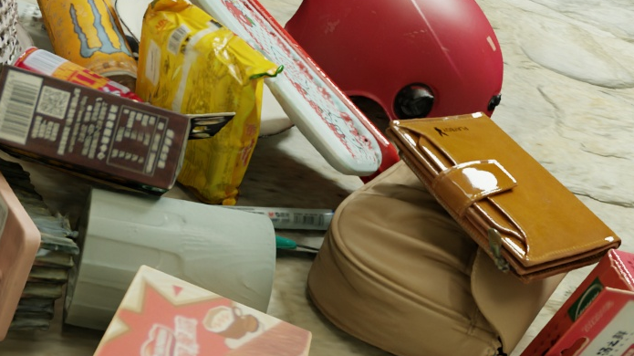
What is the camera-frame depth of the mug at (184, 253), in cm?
49.2
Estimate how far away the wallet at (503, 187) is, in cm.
53.0
